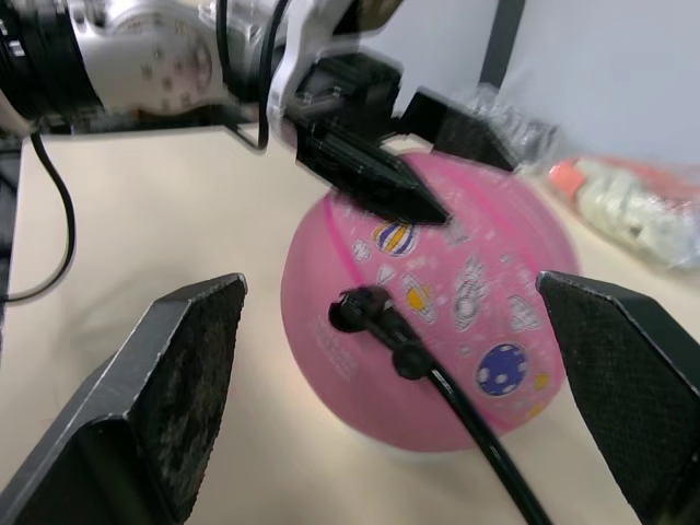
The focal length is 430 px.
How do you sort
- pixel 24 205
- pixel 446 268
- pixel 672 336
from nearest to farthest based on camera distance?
pixel 672 336 < pixel 446 268 < pixel 24 205

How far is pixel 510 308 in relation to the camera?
196 mm

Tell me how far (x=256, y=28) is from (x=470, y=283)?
6.91 inches

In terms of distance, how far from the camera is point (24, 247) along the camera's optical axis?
425mm

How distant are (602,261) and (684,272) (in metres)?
0.08

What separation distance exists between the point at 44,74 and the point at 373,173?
0.18 meters

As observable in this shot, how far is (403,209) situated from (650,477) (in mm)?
146

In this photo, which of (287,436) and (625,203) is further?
(625,203)

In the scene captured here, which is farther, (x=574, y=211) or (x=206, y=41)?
(x=574, y=211)

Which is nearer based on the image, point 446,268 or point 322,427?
point 446,268

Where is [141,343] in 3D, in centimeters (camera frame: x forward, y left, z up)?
(6.5, 3.2, -1.3)

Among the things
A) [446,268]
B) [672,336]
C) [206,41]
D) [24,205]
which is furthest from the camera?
[24,205]

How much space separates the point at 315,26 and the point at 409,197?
96 mm

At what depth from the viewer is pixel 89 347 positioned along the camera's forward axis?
12.84 inches

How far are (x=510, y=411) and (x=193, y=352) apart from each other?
18.3 centimetres

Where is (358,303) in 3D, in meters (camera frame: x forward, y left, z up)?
(0.174, -0.003, -0.018)

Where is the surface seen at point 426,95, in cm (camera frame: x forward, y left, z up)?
(23.5, -4.1, 8.9)

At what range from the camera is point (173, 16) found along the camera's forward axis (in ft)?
0.74

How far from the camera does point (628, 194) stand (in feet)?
1.72

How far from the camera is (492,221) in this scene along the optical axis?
0.20 m

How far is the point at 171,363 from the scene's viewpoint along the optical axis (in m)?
0.06

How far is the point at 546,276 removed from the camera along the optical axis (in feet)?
0.32

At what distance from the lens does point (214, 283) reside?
0.290 feet
